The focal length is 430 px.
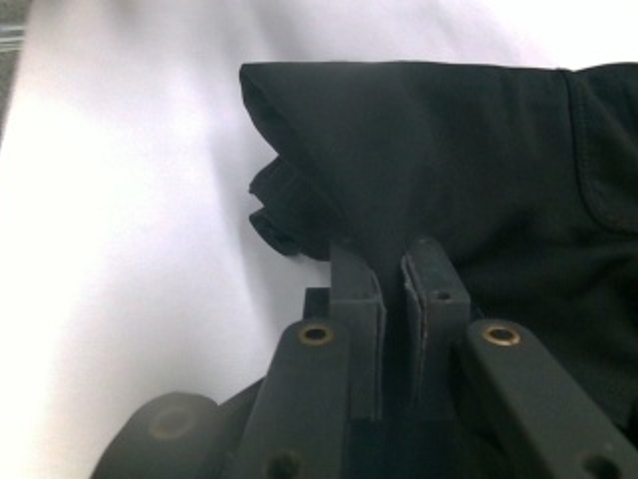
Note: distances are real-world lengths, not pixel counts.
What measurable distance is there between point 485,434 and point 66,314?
0.14m

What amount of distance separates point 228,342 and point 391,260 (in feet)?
0.24

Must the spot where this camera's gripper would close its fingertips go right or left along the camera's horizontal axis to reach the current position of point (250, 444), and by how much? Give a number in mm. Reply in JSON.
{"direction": "left", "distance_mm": 23}

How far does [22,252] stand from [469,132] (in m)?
0.15

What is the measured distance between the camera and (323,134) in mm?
106

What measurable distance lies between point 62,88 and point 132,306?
0.10m

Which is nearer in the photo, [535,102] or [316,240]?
[316,240]

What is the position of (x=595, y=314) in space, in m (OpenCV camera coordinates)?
(0.086, 0.023, 0.129)

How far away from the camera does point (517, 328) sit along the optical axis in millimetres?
70

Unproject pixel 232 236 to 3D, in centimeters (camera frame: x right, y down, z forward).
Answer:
(-3.2, -0.1, 16.2)

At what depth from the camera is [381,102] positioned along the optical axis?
11.9 cm

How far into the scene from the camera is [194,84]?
7.45 inches

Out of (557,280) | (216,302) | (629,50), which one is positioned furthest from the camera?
(629,50)

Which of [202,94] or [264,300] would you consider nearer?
[264,300]

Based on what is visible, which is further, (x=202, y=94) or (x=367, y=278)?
(x=202, y=94)

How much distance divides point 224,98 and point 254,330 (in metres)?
0.10

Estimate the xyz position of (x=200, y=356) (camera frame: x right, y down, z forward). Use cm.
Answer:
(-3.9, 3.8, 14.4)

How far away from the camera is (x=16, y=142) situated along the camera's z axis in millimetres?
170

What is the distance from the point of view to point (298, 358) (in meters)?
0.07

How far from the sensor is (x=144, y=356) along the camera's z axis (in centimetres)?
14.3

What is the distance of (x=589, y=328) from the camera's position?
0.13 m

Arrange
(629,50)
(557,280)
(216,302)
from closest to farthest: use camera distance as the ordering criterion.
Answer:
1. (557,280)
2. (216,302)
3. (629,50)

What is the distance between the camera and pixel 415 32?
209 millimetres

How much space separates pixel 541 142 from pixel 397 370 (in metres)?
0.11

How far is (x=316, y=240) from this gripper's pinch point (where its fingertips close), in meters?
0.03

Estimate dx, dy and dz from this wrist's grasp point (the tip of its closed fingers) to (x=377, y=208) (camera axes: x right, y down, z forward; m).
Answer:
(-0.001, -0.014, -0.009)

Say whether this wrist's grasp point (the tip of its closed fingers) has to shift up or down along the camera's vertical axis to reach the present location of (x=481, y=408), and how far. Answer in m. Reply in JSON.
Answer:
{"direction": "down", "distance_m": 0.019}
